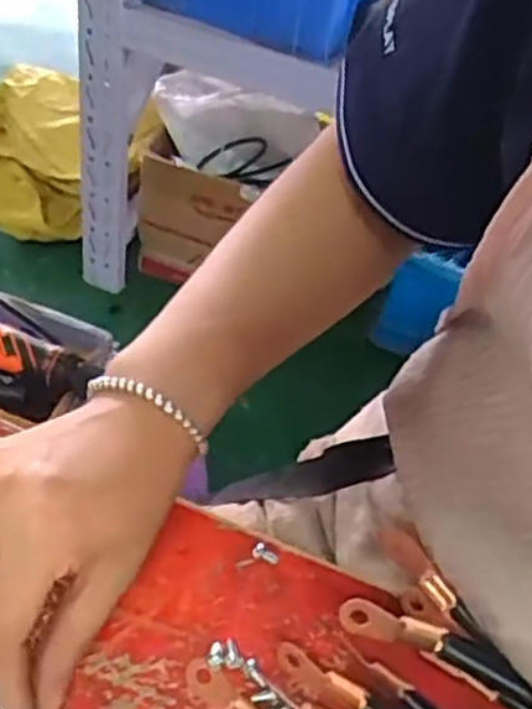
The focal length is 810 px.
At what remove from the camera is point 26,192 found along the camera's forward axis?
5.428 feet

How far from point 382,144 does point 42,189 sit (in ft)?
4.770

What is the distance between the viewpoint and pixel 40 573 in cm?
27.7

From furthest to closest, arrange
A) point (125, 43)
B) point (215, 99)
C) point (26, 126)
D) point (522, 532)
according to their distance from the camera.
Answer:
point (26, 126), point (215, 99), point (125, 43), point (522, 532)

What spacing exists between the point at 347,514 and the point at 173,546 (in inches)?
4.94

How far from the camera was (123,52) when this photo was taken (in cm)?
127.7

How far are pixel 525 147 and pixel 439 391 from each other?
0.148 meters

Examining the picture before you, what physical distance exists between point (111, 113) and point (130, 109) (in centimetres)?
3.5

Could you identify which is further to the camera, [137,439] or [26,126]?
[26,126]

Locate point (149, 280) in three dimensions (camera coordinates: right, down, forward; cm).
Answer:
(-24.9, -15.7, 170.9)

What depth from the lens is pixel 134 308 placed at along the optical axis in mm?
1640

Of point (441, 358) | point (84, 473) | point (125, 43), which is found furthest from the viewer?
point (125, 43)

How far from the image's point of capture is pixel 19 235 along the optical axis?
1666mm

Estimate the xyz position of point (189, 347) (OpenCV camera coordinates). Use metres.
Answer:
(-0.033, -0.003, 0.344)

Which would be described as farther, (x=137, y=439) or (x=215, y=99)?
(x=215, y=99)

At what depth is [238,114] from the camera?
60.45 inches

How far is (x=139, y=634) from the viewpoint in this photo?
1.098 feet

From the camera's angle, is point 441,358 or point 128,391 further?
point 441,358

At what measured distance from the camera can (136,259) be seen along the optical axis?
5.517ft

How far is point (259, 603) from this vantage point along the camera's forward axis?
13.90 inches

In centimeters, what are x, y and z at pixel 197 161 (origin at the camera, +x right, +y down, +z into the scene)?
(-13.7, -38.2, 160.5)

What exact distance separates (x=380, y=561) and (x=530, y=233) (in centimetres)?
20.3

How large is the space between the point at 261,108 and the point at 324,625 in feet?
4.304
